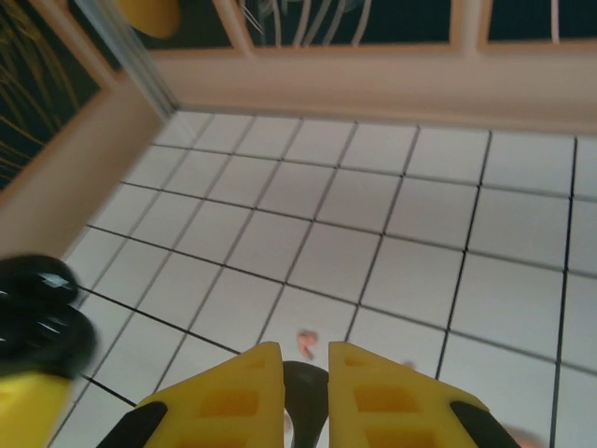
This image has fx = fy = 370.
Between point (372, 216) and point (206, 208), which is nearer the lens?
Point (372, 216).
Which sits further from the lens, point (472, 334) or point (231, 181)?
Point (231, 181).
Say the depth of point (54, 56). (Unit: mm)
About 616 mm.
